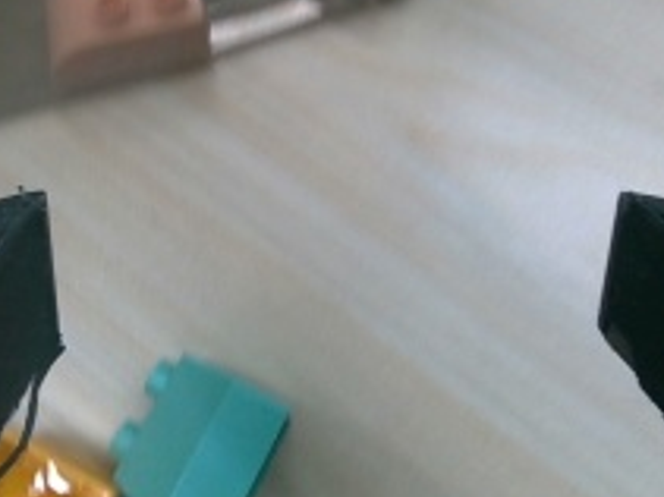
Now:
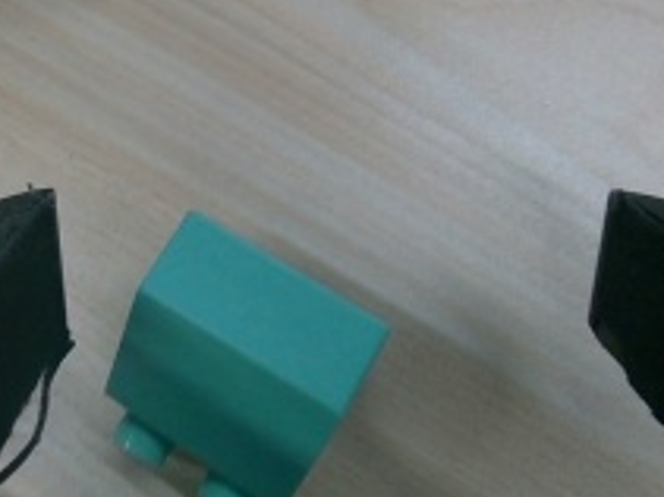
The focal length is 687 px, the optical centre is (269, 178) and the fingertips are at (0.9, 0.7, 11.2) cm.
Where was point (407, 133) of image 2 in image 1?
[435, 236]
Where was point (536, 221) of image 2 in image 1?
[523, 309]
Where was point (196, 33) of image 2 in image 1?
[290, 149]
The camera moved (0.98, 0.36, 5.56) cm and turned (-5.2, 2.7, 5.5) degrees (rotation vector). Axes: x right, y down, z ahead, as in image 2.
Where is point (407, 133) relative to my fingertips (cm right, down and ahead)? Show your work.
In image 1: (435, 236)
Lens distortion: small
Without the rotation = (435, 236) rotated by (5.2, -2.7, -5.5) degrees = (402, 159)
Shift in y = 159 - 133 = 26 px
Pixels from centre = 159 - 178 = -19 px
Depth = (focal length * move down - pixels from centre * move ahead) / shift = (687 * 0.36 - (-19) * 5.56) / 26 = (247.32 - (-105.64)) / 26 = 352.96 / 26 = 13.6 cm
Right of the camera = (x - centre x) * depth / focal length = (407 - 269) * 13.6 / 687 = 2.7 cm
Down from the camera = (y - centre y) * depth / focal length = (133 - 178) * 13.6 / 687 = -0.9 cm
From the fingertips = (right, down, depth) - fingertips = (2.7, -0.9, 13.6) - (0.9, 0.7, 11.2) = (1.8, -1.6, 2.4) cm
Between the fingers? no
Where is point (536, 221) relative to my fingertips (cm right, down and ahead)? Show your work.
In image 1: (523, 309)
Lens distortion: small
Without the rotation = (523, 309) rotated by (5.2, -2.7, -5.5) degrees = (492, 221)
Shift in x = 492 - 536 = -44 px
Pixels from centre = 492 - 269 = 223 px
Depth = (focal length * move right - pixels from centre * move ahead) / shift = (687 * 0.98 - 223 * 5.56) / (-44) = (673.26 - 1239.88) / (-44) = -566.62 / (-44) = 12.9 cm
Right of the camera = (x - centre x) * depth / focal length = (536 - 269) * 12.9 / 687 = 5.0 cm
Down from the camera = (y - centre y) * depth / focal length = (221 - 178) * 12.9 / 687 = 0.8 cm
From the fingertips = (right, down, depth) - fingertips = (5.0, 0.8, 12.9) - (0.9, 0.7, 11.2) = (4.1, 0.1, 1.7) cm
Between the fingers? no
